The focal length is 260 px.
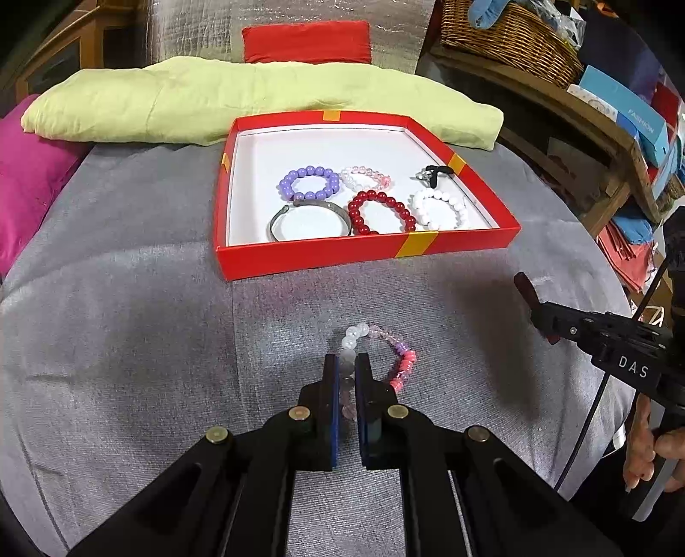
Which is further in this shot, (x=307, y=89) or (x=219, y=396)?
(x=307, y=89)

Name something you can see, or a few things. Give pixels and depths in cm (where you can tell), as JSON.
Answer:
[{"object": "yellow-green cushion", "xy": [214, 103], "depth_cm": 25.3}, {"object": "magenta cushion", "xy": [25, 171]}, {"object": "wicker basket", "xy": [509, 38]}, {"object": "metal bangle", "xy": [305, 220]}, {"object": "red tray", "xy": [363, 252], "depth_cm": 18.1}, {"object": "red cushion", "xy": [305, 41]}]

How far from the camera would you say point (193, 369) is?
0.420ft

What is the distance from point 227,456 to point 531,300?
0.698 feet

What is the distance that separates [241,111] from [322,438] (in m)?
0.383

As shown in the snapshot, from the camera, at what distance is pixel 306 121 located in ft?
1.030

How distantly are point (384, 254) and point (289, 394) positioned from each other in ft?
0.382

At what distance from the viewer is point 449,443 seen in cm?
6.8

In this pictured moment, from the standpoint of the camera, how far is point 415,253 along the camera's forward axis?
0.198 metres

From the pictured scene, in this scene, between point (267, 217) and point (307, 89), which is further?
point (307, 89)

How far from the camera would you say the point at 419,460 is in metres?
0.057

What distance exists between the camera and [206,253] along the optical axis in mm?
180

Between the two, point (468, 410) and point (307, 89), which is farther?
point (307, 89)

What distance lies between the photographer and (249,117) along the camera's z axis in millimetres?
284

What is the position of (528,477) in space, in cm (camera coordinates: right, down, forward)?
(5.0, 4.9, 4.4)

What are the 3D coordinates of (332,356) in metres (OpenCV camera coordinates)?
(-0.004, 0.029, 0.120)

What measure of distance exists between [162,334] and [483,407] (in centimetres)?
20.6

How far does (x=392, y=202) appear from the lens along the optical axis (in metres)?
0.222
